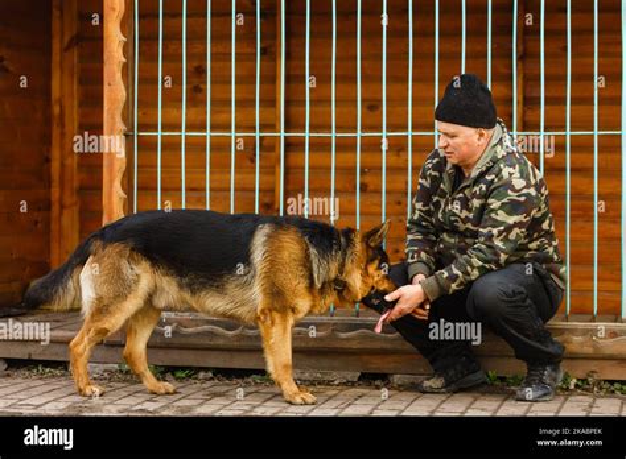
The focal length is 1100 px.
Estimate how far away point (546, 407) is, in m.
6.113
